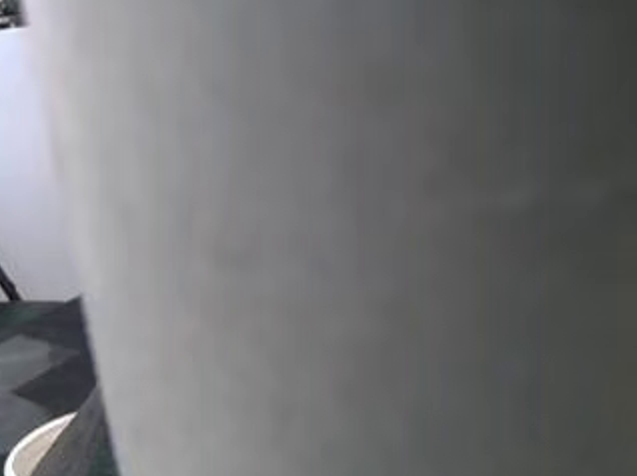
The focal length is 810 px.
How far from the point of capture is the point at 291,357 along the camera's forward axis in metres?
0.054

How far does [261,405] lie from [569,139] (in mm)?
27

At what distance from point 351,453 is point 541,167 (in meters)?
0.023

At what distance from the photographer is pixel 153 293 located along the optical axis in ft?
0.187

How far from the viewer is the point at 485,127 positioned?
0.158 ft

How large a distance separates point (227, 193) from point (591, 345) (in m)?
0.025

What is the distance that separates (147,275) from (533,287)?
26 mm

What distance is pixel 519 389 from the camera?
0.174 feet

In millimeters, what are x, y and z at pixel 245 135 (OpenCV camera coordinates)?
(-5, -6, 51)

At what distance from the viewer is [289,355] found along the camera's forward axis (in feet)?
0.178

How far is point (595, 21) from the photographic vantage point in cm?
4.6

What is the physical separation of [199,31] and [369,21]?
0.42 inches

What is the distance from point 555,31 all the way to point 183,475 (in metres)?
0.040

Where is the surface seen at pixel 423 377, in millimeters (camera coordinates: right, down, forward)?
(7, 9, 53)

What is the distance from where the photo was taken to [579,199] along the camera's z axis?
0.049 metres

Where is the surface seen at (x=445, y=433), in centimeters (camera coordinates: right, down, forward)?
(0.8, 1.3, 5.4)

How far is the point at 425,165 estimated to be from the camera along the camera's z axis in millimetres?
49

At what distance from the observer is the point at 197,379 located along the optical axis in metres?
0.057
